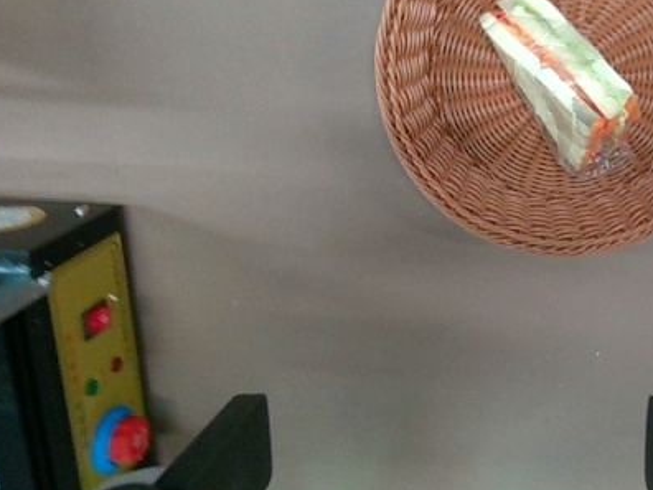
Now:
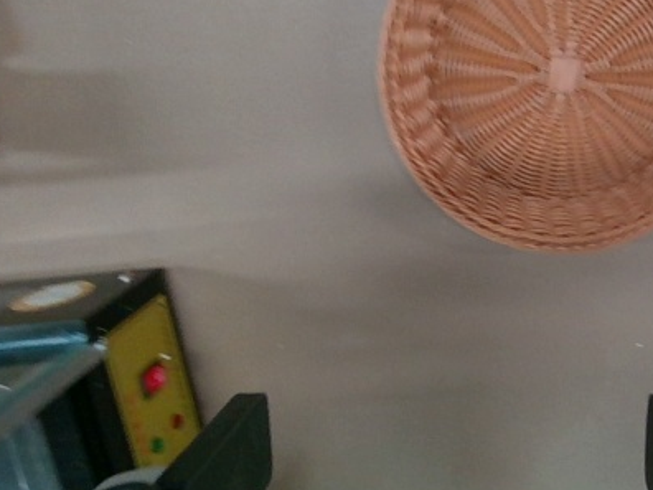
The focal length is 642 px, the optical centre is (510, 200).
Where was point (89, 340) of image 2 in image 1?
[33, 274]
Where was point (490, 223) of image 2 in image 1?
[468, 213]
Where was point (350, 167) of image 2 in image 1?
[332, 132]
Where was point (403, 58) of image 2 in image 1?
[403, 30]
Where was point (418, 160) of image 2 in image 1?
[404, 138]
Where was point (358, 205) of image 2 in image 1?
[335, 172]
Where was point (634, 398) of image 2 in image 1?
[583, 403]
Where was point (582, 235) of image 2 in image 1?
[559, 239]
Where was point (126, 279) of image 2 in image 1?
[81, 212]
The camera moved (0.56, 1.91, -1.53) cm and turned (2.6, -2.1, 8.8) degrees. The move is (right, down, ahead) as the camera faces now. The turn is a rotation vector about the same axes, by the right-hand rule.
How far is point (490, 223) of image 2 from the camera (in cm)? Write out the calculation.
Match in image 1: (468, 213)
Lens distortion: small
With the camera's turn undone = (468, 213) rotated by (-2.6, 2.1, -8.8) degrees = (496, 247)
Disparity in y = 247 - 223 = 24 px
Pixels from centre = 247 - 200 = 47 px
Depth = (focal length * move down - pixels from centre * move ahead) / disparity = (642 * 1.91 - 47 * (-1.53)) / 24 = (1226.22 - (-71.91)) / 24 = 1298.13 / 24 = 54.1 cm
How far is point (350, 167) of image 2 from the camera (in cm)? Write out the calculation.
Match in image 1: (332, 132)
Lens distortion: small
With the camera's turn undone = (332, 132) rotated by (-2.6, 2.1, -8.8) degrees = (352, 188)
Disparity in y = 188 - 167 = 21 px
Pixels from centre = 188 - 200 = -12 px
Depth = (focal length * move down - pixels from centre * move ahead) / disparity = (642 * 1.91 - (-12) * (-1.53)) / 21 = (1226.22 - 18.36) / 21 = 1207.86 / 21 = 57.5 cm
